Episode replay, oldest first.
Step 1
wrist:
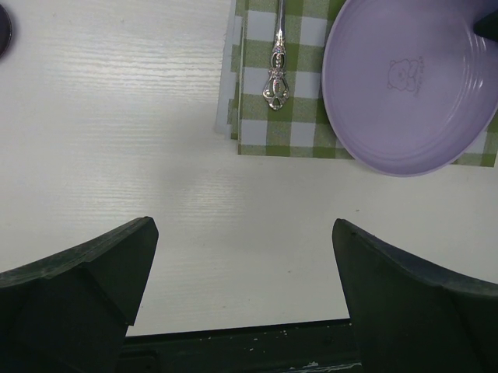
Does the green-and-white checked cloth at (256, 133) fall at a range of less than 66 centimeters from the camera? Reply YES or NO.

YES.

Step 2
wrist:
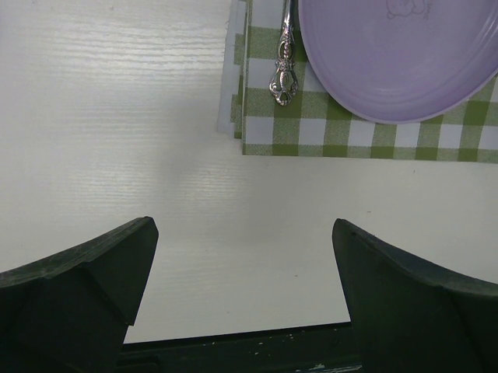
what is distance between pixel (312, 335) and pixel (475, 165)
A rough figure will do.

27 centimeters.

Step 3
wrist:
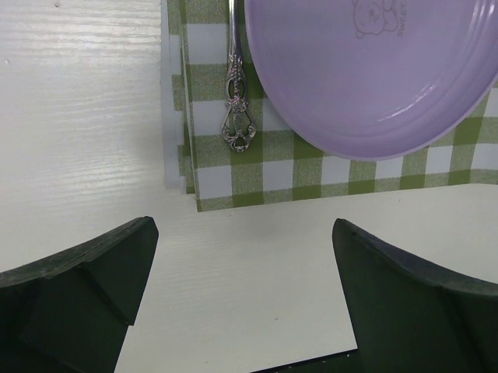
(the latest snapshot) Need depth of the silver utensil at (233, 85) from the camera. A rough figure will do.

21 centimeters.

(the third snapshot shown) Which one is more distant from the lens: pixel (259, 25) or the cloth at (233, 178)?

The cloth at (233, 178).

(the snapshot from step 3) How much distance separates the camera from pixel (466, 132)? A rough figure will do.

27 centimeters.

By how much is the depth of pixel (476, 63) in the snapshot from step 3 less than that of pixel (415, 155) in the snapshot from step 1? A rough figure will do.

11 centimeters.

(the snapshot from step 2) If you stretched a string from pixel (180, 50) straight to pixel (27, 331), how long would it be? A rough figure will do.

23 centimeters.

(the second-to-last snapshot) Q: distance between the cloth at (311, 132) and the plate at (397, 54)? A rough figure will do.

10 centimeters.

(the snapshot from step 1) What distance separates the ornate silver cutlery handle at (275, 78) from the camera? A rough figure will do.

29 centimeters.

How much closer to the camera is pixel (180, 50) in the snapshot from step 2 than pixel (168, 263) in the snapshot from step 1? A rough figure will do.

8 centimeters.

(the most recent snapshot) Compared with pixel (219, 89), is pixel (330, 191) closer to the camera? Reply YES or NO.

NO.

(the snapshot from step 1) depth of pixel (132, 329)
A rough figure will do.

33 centimeters.

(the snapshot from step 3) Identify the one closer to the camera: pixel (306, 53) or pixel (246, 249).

Pixel (306, 53).

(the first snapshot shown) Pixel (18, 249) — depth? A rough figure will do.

29 centimeters.

